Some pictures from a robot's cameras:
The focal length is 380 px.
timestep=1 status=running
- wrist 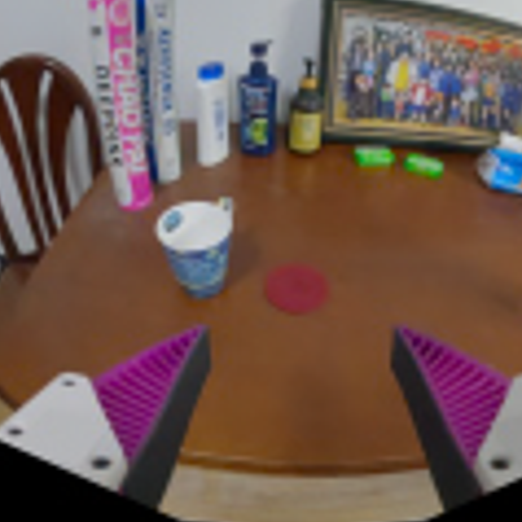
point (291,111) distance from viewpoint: 73.5 centimeters
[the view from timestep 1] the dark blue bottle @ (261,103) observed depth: 69.8 centimeters
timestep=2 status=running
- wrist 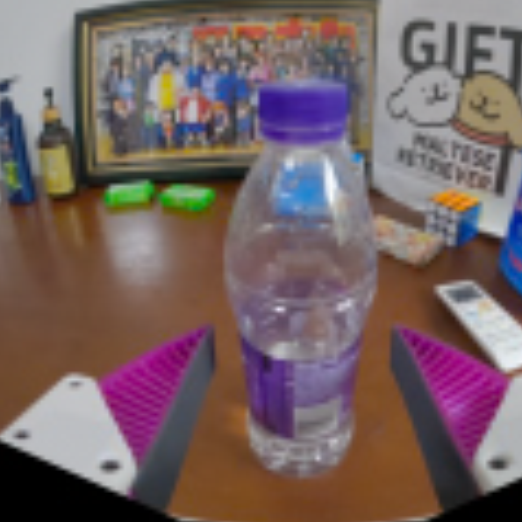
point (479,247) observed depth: 44.6 centimeters
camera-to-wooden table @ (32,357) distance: 31.7 centimeters
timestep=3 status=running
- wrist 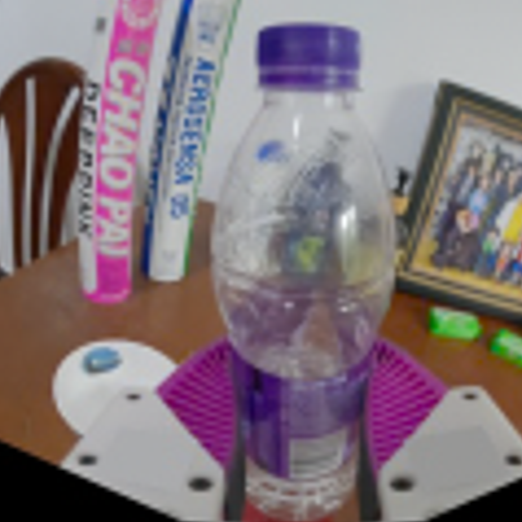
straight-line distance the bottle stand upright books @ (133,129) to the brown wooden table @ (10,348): 27.4 centimeters
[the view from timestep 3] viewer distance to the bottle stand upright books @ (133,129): 34.9 centimeters
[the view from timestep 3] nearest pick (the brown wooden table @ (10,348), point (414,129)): The brown wooden table @ (10,348)
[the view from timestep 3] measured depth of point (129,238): 42.7 centimeters
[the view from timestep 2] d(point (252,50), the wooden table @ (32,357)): 58.7 centimeters
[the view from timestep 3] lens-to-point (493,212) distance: 52.8 centimeters
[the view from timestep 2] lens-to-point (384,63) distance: 50.0 centimeters
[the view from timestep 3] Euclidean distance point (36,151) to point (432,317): 81.5 centimeters
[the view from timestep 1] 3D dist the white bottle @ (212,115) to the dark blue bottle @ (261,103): 9.8 centimeters
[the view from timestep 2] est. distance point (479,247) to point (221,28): 55.9 centimeters
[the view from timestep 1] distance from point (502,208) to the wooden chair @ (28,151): 113.1 centimeters
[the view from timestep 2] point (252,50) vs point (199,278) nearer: Point (199,278)
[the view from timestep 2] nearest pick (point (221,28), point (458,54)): Point (458,54)
